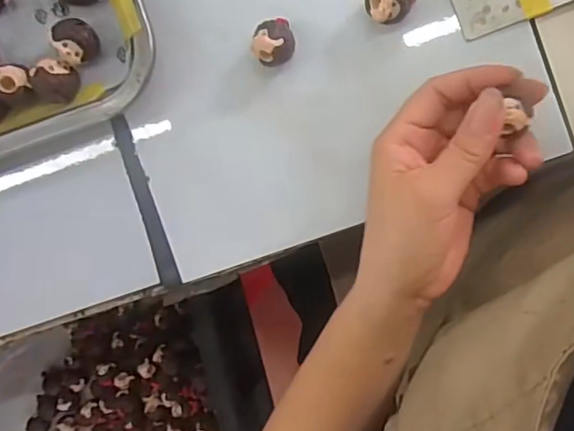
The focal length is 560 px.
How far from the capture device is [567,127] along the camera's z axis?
306 mm

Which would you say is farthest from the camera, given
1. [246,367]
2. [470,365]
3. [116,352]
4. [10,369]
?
[10,369]

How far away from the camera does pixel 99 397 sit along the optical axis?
687 millimetres

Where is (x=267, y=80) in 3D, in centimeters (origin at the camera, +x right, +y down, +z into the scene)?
(-1.0, -8.2, 34.2)

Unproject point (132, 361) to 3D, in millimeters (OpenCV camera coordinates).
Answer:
(-169, 164, 678)

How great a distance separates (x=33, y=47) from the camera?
373 millimetres

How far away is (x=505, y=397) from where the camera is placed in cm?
23.8

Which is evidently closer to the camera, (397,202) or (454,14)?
(397,202)

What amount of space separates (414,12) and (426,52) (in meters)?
0.024

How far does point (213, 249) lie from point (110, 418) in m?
0.420

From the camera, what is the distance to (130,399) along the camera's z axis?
0.660m

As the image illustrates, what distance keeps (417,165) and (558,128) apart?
0.330ft

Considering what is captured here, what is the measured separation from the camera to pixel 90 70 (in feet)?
1.197

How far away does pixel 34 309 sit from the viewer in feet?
1.469

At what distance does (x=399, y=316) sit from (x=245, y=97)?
0.161 m

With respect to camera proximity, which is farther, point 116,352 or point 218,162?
point 116,352

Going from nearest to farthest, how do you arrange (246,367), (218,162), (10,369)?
(218,162), (246,367), (10,369)

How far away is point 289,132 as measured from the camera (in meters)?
0.347

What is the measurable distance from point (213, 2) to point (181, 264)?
0.160 m

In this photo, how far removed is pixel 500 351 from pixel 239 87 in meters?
0.213

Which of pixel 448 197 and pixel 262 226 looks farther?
pixel 262 226

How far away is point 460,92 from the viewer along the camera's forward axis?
0.904ft

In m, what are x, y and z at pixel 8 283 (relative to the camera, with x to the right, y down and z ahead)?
(-0.193, 0.047, 0.434)
